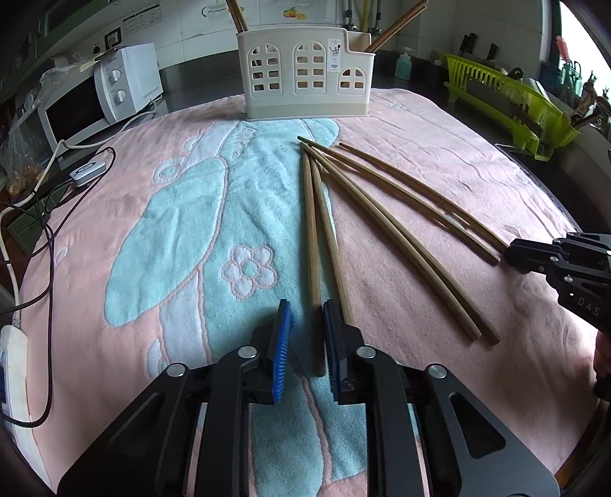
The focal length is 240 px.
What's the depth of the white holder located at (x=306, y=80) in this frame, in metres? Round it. Approx. 0.27 m.
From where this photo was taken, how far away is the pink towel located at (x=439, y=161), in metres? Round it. Approx. 0.24 m.
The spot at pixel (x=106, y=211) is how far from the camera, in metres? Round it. Approx. 0.19 m.
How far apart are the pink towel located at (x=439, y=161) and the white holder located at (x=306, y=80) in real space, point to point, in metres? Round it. Approx. 0.21 m.
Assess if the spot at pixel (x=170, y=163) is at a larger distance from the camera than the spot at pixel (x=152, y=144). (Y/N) N.
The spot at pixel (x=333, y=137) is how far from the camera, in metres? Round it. Approx. 0.27 m.
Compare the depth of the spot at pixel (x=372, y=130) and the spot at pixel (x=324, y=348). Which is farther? The spot at pixel (x=372, y=130).
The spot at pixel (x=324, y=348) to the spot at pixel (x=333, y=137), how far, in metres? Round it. Approx. 0.24 m.
